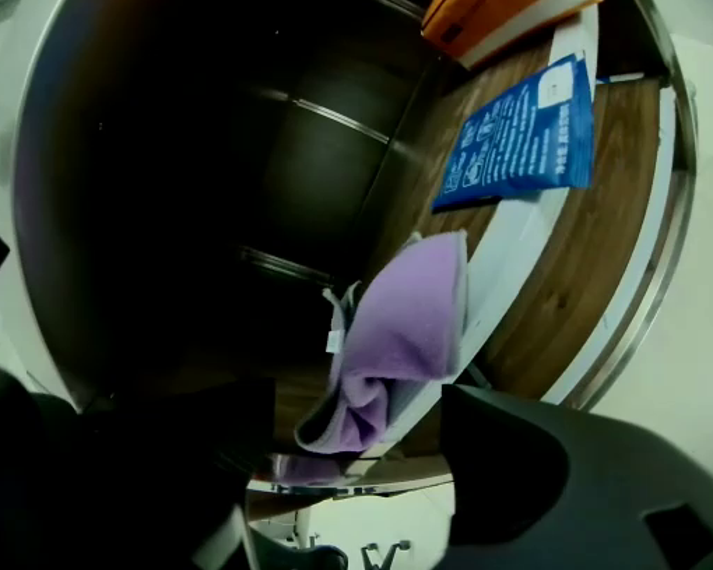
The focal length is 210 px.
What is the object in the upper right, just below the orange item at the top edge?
It is a flat packet with white printing on it.
closer to camera: the point at (x=443, y=199) or the point at (x=357, y=101)?
point at (x=443, y=199)
please estimate depth for the point at (x=323, y=189)
Answer in meters. Leave out the unit.
0.438
From the camera's point of view, which is nearer: the point at (x=434, y=192) or the point at (x=379, y=403)?
point at (x=379, y=403)
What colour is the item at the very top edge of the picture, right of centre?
Mostly orange
please estimate depth for the blue packet at (x=517, y=137)
Answer in meters. Leave out the unit.
0.084
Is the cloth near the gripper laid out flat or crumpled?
The cloth is crumpled and folded over itself.
